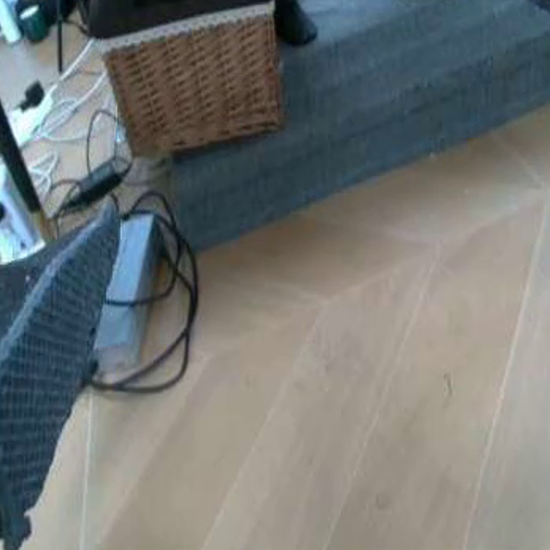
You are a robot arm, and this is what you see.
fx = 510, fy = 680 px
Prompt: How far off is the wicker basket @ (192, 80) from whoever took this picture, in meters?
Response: It's 0.898 m away.

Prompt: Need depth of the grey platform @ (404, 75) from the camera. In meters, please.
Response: Roughly 0.970 m from the viewpoint.

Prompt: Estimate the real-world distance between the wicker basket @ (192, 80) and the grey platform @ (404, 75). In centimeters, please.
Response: About 39.5 cm, straight-line.

